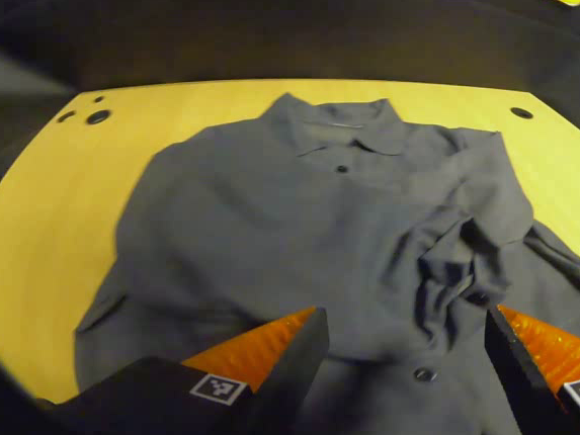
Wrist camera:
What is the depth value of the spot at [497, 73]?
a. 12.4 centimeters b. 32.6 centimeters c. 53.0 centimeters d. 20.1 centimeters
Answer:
c
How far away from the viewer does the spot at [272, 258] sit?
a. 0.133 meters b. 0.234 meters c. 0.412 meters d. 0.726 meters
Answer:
b
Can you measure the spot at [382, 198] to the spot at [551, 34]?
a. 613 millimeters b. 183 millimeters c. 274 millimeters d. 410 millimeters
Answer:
a
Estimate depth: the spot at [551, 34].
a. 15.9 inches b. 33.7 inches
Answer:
a
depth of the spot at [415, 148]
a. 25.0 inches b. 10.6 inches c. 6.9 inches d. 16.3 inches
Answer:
d
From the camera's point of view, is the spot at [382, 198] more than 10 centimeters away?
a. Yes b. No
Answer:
a
